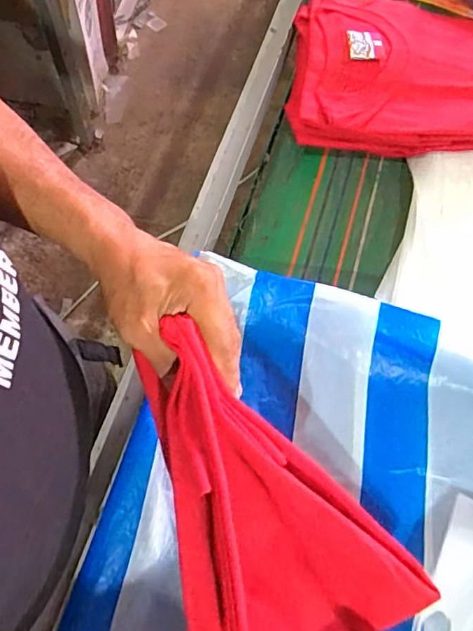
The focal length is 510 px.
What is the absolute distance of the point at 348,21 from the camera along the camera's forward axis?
1.900ft

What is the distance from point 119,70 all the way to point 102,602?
161.1 cm

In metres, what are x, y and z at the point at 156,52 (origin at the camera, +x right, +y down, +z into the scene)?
(-0.288, -0.953, 1.709)

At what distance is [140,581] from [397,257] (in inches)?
14.80

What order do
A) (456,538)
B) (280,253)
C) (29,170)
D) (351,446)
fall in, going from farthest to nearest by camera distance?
1. (280,253)
2. (351,446)
3. (456,538)
4. (29,170)

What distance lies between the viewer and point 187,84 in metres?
1.662

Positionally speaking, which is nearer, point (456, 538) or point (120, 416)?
point (456, 538)

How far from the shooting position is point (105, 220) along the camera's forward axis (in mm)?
372

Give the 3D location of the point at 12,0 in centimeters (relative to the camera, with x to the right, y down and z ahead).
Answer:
(-58.6, -82.2, 118.3)

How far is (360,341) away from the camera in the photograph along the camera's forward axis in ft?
1.633

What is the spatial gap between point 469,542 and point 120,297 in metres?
0.326

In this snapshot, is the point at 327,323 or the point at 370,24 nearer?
the point at 327,323

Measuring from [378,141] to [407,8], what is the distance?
203mm

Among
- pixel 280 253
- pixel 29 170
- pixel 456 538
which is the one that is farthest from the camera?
pixel 280 253

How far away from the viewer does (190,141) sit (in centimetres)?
156.4

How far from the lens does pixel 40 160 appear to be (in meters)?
0.368

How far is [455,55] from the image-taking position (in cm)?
57.9

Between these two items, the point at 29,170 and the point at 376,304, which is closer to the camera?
the point at 29,170

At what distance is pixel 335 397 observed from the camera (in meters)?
0.501

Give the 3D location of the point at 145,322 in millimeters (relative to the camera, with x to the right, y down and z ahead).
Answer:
(-63, 2, 355)

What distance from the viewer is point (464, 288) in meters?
0.551

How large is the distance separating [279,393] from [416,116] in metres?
0.329

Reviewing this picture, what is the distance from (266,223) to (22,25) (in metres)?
1.163
